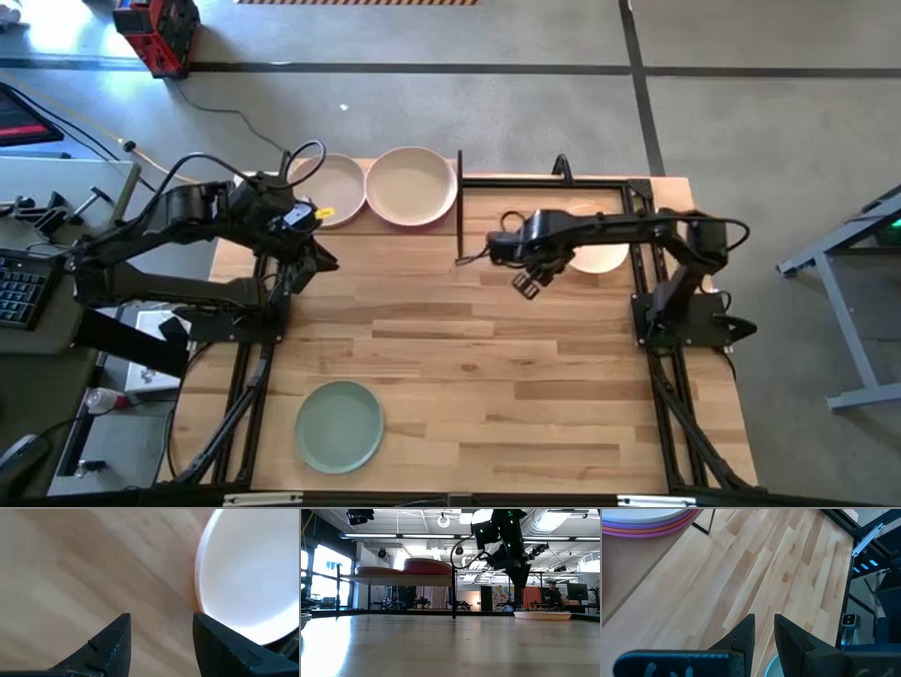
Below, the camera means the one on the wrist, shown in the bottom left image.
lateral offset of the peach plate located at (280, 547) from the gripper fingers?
Best guess: 140 mm to the right.
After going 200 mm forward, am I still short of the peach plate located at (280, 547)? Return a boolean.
false
